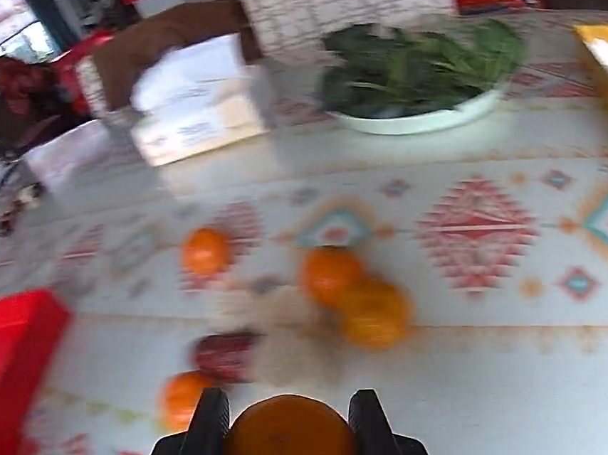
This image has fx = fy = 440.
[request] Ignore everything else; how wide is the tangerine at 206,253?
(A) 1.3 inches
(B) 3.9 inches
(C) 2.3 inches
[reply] A
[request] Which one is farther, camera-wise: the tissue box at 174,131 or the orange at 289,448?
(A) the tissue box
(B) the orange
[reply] A
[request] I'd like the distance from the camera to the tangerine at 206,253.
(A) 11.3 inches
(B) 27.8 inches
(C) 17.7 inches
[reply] A
